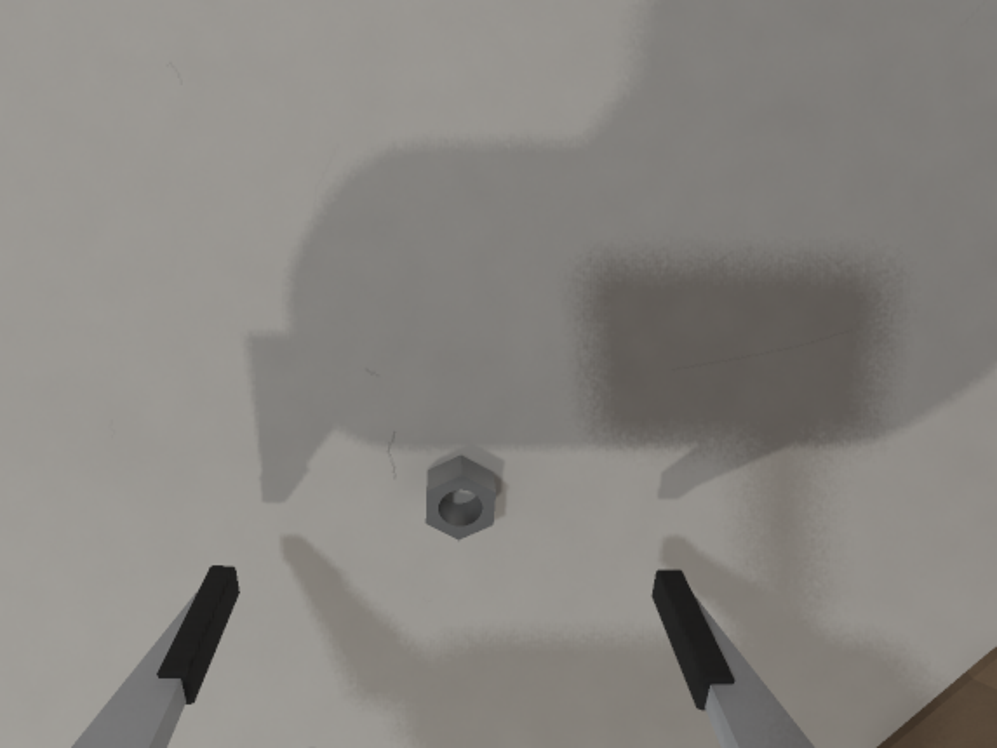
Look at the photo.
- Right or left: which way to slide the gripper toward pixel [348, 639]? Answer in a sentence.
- That's left.
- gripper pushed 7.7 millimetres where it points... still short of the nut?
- yep
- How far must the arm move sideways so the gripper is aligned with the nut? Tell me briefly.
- Probably 4 millimetres to the right.
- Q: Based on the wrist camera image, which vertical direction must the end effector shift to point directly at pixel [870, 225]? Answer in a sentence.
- Go up to aim at pixel [870, 225].
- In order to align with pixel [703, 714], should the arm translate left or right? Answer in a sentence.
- That's right.
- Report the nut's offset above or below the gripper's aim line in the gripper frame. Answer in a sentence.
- Offset is 3 millimetres up.
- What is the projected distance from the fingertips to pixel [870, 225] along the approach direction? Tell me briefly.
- 25 millimetres ahead.
